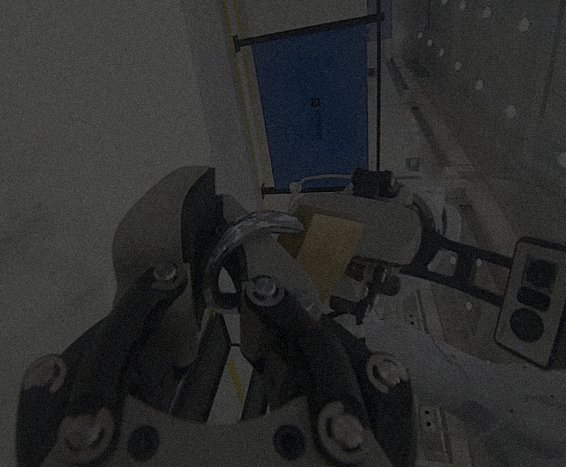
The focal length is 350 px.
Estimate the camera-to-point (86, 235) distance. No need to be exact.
0.3 m
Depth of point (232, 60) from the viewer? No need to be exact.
2.8 m
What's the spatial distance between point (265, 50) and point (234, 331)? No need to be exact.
2.4 m
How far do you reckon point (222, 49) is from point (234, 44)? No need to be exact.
0.3 m
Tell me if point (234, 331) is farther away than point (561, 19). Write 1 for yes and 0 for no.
0
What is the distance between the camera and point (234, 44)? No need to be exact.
2.8 m
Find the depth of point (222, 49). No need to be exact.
2.6 m
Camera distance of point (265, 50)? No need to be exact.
2.8 m
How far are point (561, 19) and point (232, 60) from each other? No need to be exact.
5.3 m
